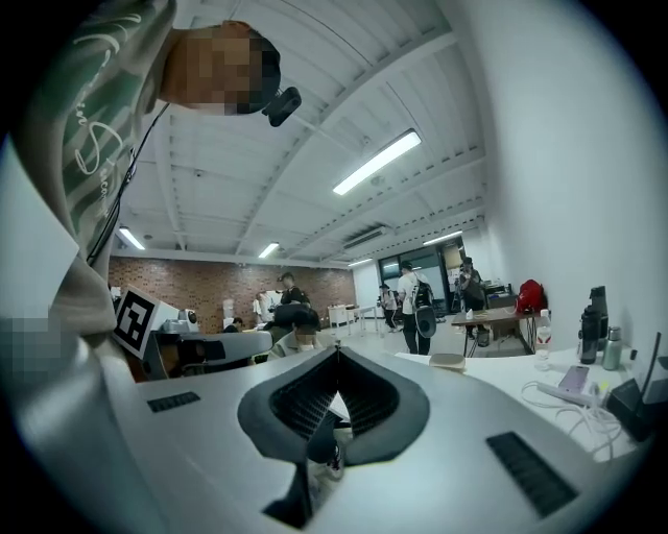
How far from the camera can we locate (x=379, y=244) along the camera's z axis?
16.806 feet

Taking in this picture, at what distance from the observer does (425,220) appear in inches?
150.55

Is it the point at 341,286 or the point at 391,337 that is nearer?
the point at 391,337

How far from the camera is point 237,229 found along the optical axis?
3.231 metres

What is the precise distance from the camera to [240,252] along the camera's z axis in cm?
436.7

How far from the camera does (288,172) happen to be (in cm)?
175.9

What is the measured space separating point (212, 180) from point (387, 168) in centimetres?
265.0

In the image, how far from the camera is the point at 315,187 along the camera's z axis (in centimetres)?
239.4

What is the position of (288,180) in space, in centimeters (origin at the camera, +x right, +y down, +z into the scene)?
(-76.0, -137.0, 214.2)

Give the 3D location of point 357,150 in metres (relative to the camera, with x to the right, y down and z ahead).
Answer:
(0.230, -1.466, 1.635)

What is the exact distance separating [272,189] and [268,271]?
3.372m

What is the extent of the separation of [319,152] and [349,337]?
4.354 meters

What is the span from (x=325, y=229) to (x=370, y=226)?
4.028 feet

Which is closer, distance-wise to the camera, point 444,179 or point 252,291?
point 444,179

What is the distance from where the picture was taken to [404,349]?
2.837 metres

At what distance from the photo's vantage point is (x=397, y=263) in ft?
17.279

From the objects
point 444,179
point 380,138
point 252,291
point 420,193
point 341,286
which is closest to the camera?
point 380,138

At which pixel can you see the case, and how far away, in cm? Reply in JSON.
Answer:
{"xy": [448, 361], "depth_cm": 61.7}
